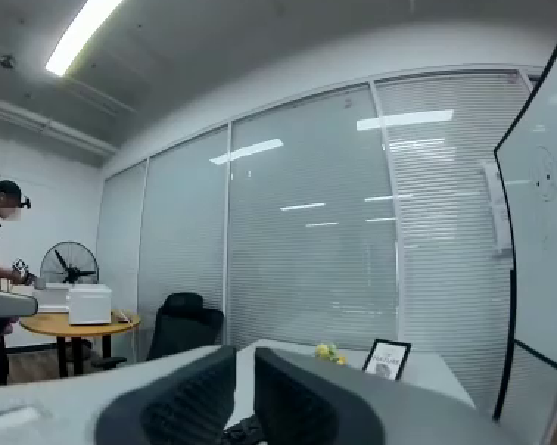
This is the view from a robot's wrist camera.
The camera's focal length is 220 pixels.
<question>Q: distance between the spot at column 189, row 140 and the umbrella at pixel column 236, row 429? Measure in meters.</question>
<answer>2.14 m</answer>
<question>Tell me how far into the scene the umbrella at pixel column 236, row 429 sits, measured from the camera. Measure in meters.</question>
<answer>0.39 m</answer>
<question>If I'm looking through this camera, how far away is the spot at column 395, row 330? Measure in meters.</question>
<answer>1.06 m</answer>
<question>How much further from the camera does the spot at column 64, row 264 appear to be than the spot at column 58, row 332? Measure in meters.</question>
<answer>0.95 m</answer>
<question>Could you check if the spot at column 189, row 140 is closer to the camera than 0.8 m? True or false?</question>
<answer>false</answer>
<question>I wonder if the spot at column 111, row 148 is further away from the camera than the spot at column 366, row 67. True or false?</question>
<answer>true</answer>
<question>Kindly provide the distance between the spot at column 395, row 330 and the spot at column 64, row 264. Measure in meters.</question>
<answer>3.21 m</answer>
